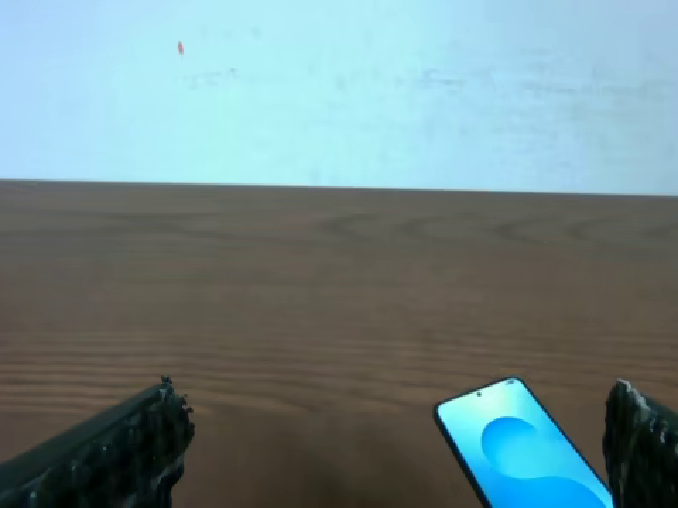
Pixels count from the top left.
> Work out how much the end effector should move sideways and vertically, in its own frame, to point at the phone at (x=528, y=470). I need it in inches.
Right by 3.2 inches, then down by 7.0 inches
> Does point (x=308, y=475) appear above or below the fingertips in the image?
Below
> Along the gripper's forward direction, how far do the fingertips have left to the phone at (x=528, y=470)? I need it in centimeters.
12.8 centimeters
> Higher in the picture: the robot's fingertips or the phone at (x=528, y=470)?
The robot's fingertips
